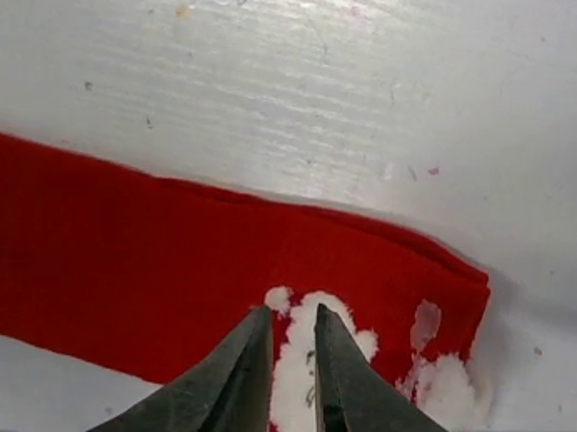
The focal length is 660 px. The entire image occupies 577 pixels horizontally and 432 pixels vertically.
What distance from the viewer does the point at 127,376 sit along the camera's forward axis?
255mm

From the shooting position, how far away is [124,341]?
0.814ft

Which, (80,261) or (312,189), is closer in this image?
(312,189)

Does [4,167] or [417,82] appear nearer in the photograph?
[417,82]

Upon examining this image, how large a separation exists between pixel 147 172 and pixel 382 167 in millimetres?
83

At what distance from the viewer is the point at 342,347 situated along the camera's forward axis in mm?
116

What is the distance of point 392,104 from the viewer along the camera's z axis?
204 mm

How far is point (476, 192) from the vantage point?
0.202 m

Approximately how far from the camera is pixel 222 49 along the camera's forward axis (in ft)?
0.713

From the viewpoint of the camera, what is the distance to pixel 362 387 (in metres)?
0.096

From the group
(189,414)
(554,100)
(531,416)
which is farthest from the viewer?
(531,416)

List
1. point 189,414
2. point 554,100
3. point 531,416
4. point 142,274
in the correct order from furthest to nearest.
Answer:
point 142,274
point 531,416
point 554,100
point 189,414

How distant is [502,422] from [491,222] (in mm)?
69

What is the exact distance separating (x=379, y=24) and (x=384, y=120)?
0.095 feet

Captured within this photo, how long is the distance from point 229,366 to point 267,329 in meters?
0.030

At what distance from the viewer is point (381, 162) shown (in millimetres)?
209

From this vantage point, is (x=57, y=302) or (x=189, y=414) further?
(x=57, y=302)

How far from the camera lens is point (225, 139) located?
223mm

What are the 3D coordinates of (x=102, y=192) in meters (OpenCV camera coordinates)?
(-0.066, -0.008, 0.237)

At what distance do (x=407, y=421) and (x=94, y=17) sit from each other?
19.1 centimetres

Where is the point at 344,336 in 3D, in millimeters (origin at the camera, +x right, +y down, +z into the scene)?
(11, 23, 124)

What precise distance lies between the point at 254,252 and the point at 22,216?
0.094 meters

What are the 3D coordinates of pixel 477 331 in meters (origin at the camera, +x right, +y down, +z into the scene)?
(0.062, 0.038, 0.211)
